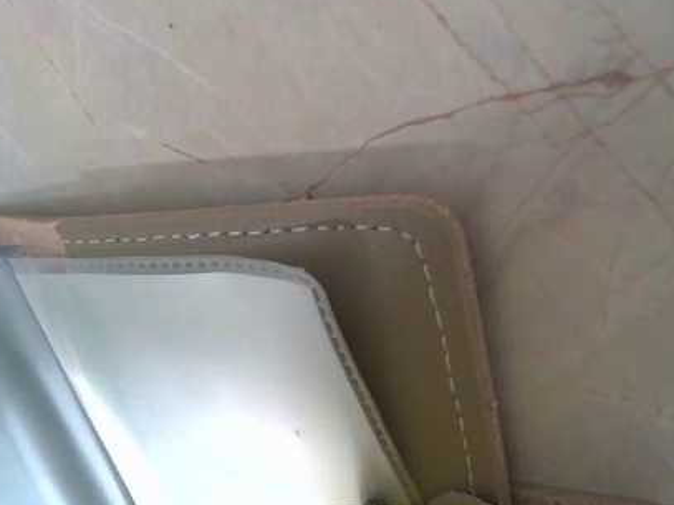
the spot at pixel 4,476 vs the spot at pixel 489,101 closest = the spot at pixel 489,101
the spot at pixel 158,449 range from camera = 10.7 centimetres
the spot at pixel 484,106 distance from viewpoint = 6.4 centimetres
3D dist the spot at pixel 489,101 to the spot at pixel 158,449 = 7.9 centimetres
depth to the spot at pixel 416,325 = 7.4 centimetres
